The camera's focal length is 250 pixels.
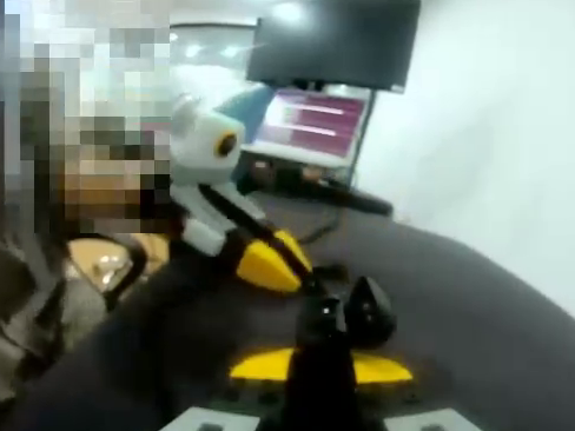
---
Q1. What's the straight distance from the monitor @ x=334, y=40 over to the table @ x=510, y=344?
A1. Approx. 0.913 m.

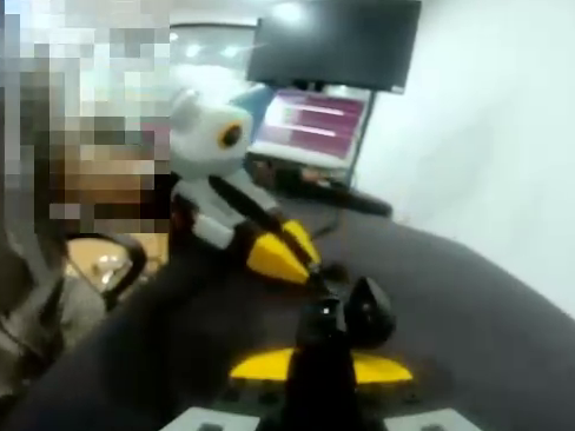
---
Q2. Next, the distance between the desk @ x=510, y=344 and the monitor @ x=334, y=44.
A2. Approx. 0.907 m.

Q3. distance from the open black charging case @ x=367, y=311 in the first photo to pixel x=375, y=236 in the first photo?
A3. Approx. 0.398 m.

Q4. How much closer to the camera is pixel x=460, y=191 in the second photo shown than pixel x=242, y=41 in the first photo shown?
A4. 1.711 m.

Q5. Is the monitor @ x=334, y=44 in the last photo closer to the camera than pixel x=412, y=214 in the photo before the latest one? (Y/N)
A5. Y.

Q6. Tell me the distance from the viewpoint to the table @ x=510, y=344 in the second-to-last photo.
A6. Approx. 0.142 m.

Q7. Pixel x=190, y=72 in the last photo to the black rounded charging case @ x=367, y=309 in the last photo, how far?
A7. Approx. 3.213 m.

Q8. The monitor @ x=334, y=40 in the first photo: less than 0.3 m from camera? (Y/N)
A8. N.

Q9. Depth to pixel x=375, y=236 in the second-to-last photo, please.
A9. Approx. 0.471 m.

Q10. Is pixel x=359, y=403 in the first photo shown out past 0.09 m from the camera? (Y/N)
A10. N.

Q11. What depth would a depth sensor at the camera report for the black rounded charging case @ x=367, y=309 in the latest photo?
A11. Approx. 0.094 m.

